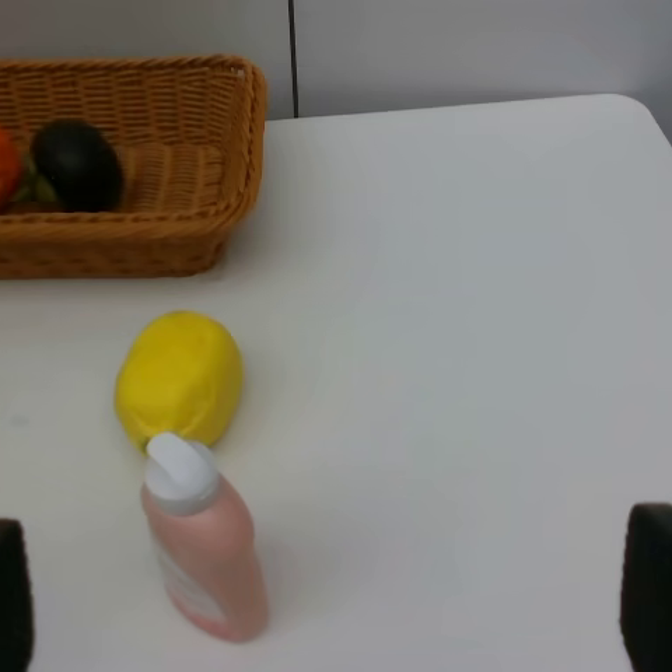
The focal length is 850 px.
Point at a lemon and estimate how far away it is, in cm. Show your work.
Position in the image: (178, 385)
Endpoints: (116, 385), (243, 374)
Size in the image = √((243 − 116)² + (385 − 374)²) = 127 px
True size ≈ 6.9 cm
Depth = focal length × true size ÷ size in the image = 850 × 6.9 ÷ 127 = 46.2 cm
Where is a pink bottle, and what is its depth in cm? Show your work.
Position in the image: (200, 518)
Endpoints: (155, 550), (252, 523)
Size in the image = √((252 − 155)² + (550 − 523)²) = 101 px
True size ≈ 4.3 cm
Depth = focal length × true size ÷ size in the image = 850 × 4.3 ÷ 101 = 36.2 cm
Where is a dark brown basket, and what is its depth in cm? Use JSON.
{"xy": [181, 119], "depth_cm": 64.6}
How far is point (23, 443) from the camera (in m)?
0.477
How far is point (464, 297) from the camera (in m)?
0.544
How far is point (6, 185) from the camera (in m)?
0.567
